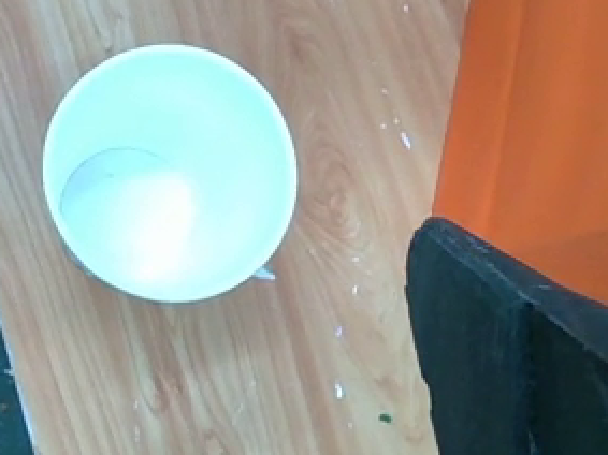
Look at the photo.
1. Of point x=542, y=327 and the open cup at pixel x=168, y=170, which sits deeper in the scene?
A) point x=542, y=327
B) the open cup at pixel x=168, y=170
B)
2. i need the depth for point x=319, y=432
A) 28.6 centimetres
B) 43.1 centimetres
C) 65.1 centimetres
B)
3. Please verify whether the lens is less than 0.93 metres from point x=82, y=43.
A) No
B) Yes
B)
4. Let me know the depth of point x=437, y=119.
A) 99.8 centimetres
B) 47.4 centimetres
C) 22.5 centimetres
B)
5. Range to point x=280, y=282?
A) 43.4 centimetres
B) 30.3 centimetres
A)
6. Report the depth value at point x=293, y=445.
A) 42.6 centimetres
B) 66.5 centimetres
A)
